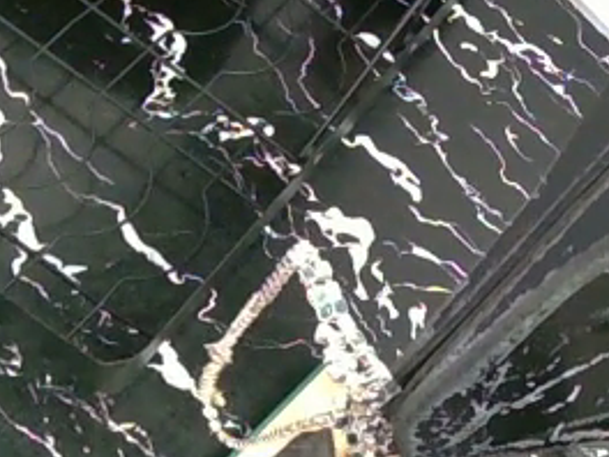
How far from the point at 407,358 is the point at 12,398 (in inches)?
13.66

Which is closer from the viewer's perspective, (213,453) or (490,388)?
(490,388)

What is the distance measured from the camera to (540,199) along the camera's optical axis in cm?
12.2

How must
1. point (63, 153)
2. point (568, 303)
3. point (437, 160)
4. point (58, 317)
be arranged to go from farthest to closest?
point (437, 160), point (63, 153), point (58, 317), point (568, 303)

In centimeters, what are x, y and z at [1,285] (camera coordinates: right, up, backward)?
(-14.4, -2.9, -46.3)

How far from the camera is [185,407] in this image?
45.7 cm

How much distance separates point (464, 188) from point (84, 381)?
0.25 m

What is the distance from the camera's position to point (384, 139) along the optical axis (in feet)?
1.81

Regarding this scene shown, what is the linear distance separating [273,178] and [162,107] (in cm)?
7.1

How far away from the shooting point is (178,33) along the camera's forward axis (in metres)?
0.55

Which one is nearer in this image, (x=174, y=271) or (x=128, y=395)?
(x=128, y=395)

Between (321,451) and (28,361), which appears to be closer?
(321,451)

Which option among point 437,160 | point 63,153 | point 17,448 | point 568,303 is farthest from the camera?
point 437,160

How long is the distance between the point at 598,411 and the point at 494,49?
506mm

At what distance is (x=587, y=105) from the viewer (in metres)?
0.60

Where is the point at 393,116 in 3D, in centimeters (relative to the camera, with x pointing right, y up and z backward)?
(5.5, 6.7, -55.9)

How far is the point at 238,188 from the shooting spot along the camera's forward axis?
514mm

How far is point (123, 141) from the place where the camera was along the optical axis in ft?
1.67

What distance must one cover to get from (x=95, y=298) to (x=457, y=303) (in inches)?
14.31

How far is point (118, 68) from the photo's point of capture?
1.728ft

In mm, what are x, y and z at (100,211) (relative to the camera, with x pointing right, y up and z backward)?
(-103, 7, -489)

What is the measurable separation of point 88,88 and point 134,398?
6.76 inches

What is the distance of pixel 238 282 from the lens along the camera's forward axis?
0.49 m
